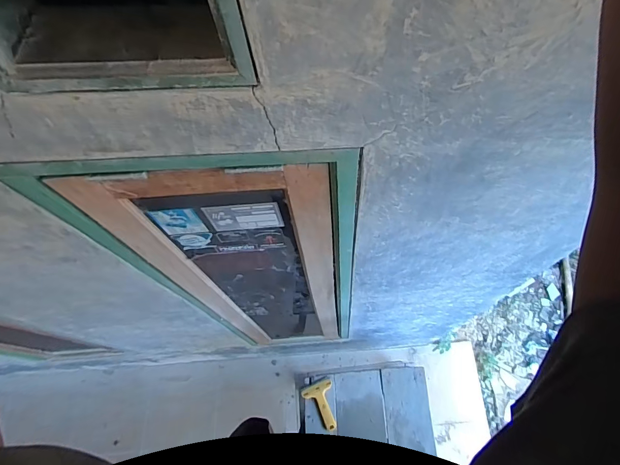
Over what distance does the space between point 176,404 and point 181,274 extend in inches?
58.37

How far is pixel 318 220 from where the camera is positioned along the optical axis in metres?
0.682

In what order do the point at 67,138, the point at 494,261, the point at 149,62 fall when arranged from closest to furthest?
1. the point at 149,62
2. the point at 67,138
3. the point at 494,261

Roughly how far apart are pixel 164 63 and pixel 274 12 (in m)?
0.125

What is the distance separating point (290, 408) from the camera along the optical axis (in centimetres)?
200.3

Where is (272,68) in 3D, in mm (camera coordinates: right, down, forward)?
(-36, -164, 374)

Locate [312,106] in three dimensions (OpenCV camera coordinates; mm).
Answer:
(5, -143, 422)

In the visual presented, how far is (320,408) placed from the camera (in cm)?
110.6

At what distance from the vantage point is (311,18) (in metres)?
0.327

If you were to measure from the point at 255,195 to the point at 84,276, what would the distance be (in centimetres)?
50.4

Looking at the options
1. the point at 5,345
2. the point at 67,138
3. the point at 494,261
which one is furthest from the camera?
the point at 5,345

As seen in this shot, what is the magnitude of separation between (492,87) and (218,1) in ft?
0.957

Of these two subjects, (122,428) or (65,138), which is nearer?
(65,138)

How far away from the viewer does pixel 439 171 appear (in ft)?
1.768

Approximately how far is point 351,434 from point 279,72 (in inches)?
40.84

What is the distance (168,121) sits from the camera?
0.440 metres

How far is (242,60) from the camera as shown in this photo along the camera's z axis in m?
0.367

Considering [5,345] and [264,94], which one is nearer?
[264,94]

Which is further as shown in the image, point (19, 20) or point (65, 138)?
point (65, 138)

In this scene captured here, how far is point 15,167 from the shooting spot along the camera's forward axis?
1.717 ft

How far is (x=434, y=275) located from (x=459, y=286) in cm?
14.2

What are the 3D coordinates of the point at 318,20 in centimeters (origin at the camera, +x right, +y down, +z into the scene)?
(0.9, -18.9, 32.8)

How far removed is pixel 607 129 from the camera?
167 millimetres
